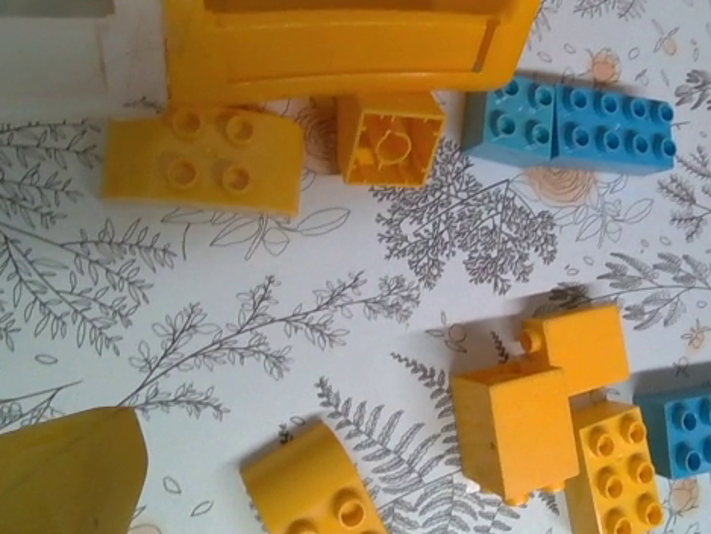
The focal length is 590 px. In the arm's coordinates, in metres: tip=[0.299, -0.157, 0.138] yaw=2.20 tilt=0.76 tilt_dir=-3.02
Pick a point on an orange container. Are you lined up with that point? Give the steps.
Orange container: at (337, 47)
Going straight down, the gripper lands at: (285, 377)
Offset right in the picture ≈ 0.003 m
Offset up in the picture ≈ 0.101 m
Picture right, in the arm's axes = (cos(yaw), sin(yaw)) = (cos(2.20), sin(2.20)) = (-0.589, 0.808)
Picture up, in the arm's axes = (-sin(yaw), cos(yaw)) = (-0.808, -0.589)
Move = offset right × picture right + offset up × picture up = 0.003 × (-0.589, 0.808) + 0.101 × (-0.808, -0.589) = (-0.083, -0.057) m
Goal = tip + move = (0.299, -0.157) + (-0.083, -0.057) = (0.216, -0.214) m
Length of the move = √((-0.083)² + (-0.057)²) = 0.101 m
Lined up (within 0.02 m)? 0.101 ≥ 0.02, so no
